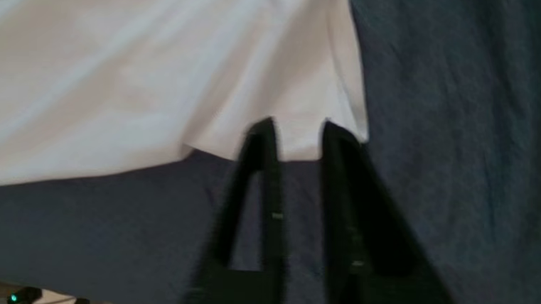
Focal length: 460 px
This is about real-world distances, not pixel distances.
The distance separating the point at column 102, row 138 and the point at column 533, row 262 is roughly 25.1 cm.
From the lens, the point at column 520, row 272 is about 22.5 cm away.
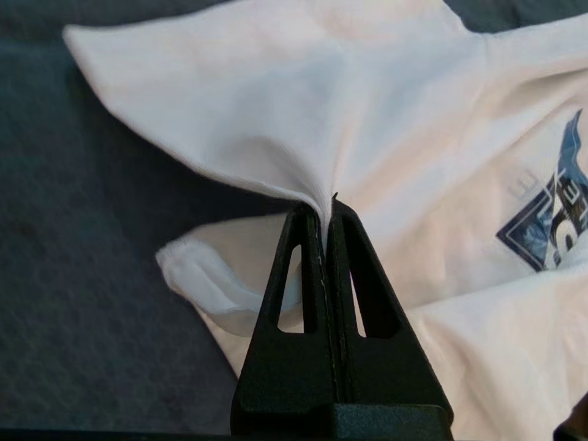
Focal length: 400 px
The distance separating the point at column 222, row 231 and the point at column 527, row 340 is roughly 16.9 cm.
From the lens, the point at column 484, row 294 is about 20.1 cm away.
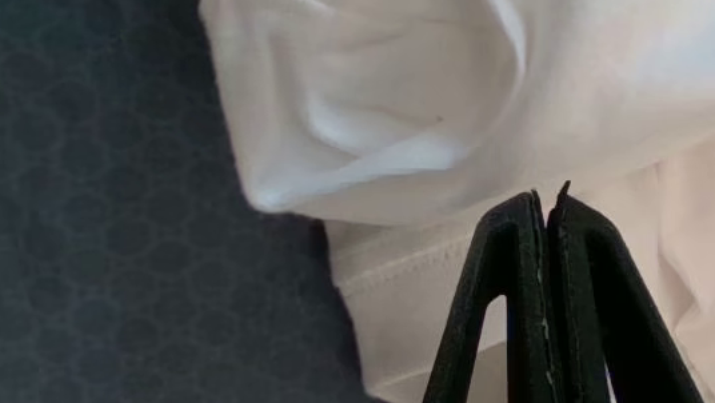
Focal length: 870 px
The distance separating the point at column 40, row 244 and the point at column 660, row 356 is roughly 10.1 cm.
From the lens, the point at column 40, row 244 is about 14.8 cm away.
